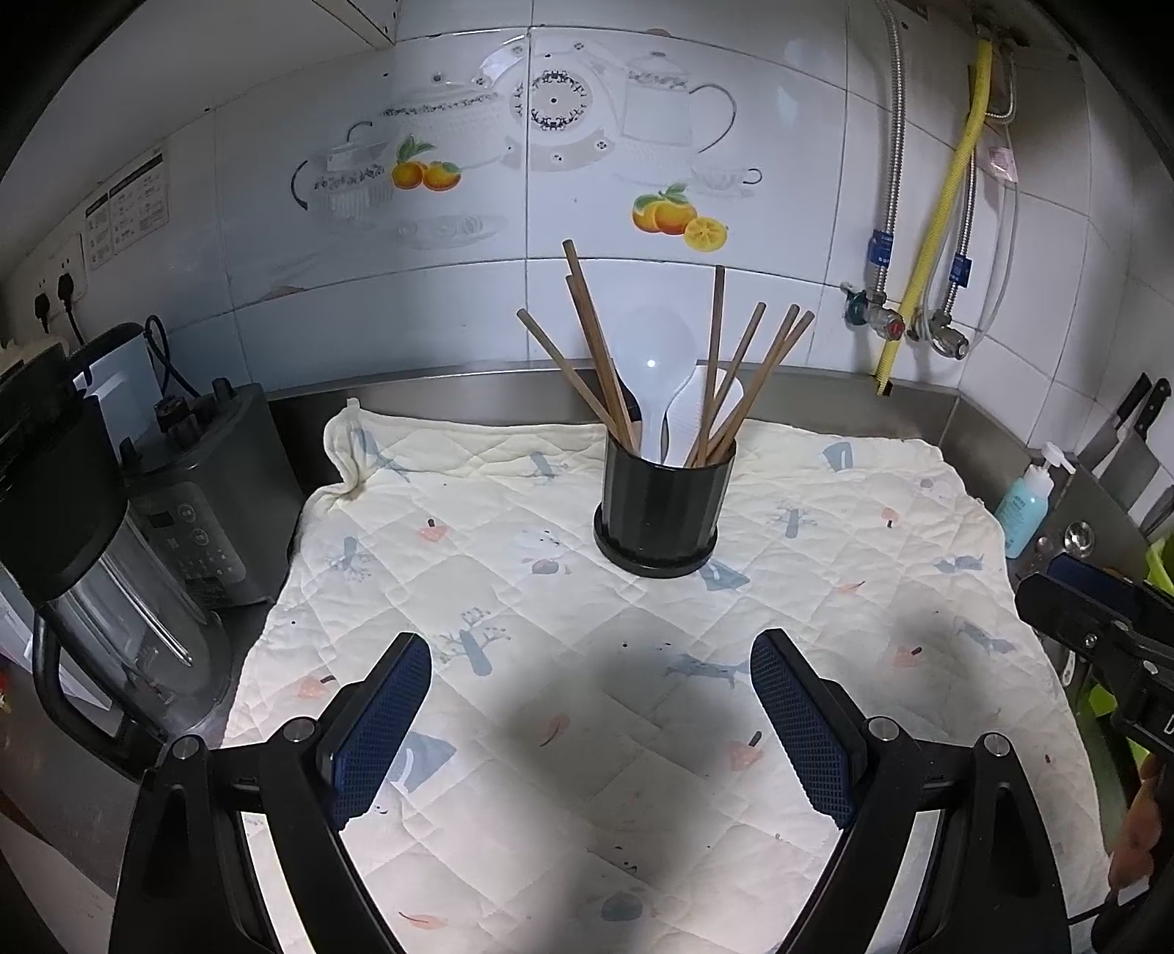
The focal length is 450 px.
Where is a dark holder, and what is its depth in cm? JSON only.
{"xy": [658, 514], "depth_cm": 34.1}
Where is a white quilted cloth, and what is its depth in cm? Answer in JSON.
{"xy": [585, 787], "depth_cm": 24.2}
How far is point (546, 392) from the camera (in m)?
0.446
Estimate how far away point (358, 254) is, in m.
0.344
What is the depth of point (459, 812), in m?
0.222
